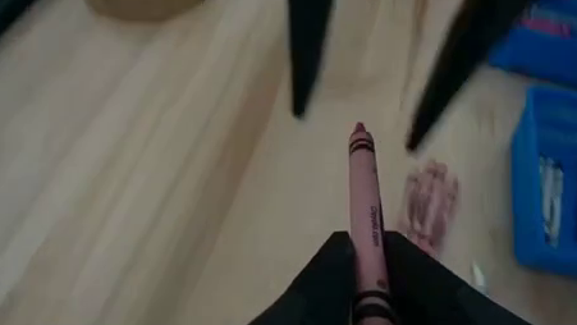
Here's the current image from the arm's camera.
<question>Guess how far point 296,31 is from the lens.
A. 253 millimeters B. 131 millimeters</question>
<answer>B</answer>
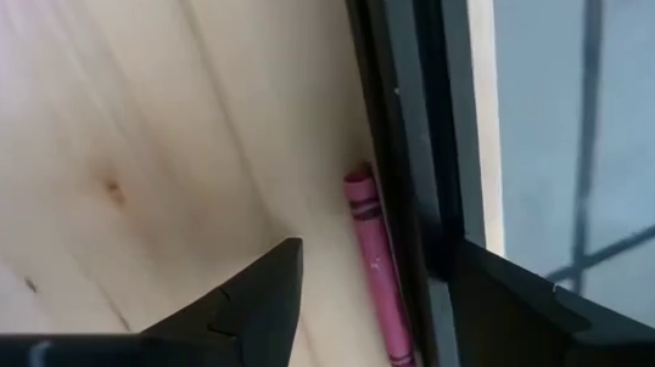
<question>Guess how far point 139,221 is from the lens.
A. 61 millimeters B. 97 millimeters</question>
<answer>B</answer>
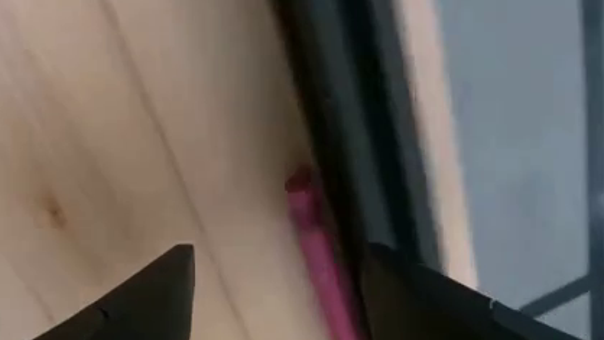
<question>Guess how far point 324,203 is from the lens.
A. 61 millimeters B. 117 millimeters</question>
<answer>B</answer>
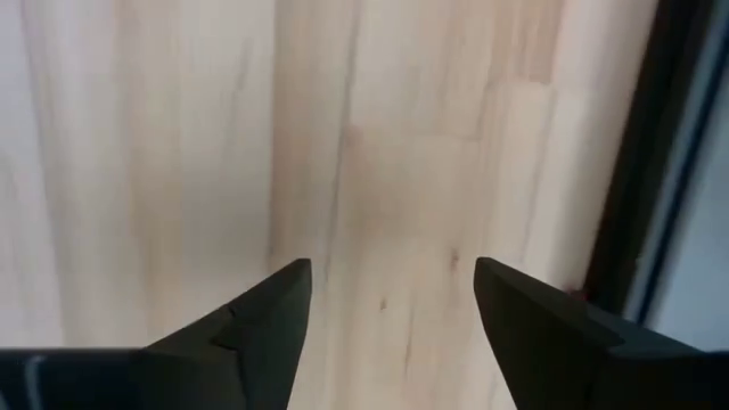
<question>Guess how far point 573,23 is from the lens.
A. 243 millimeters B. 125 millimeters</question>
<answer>B</answer>
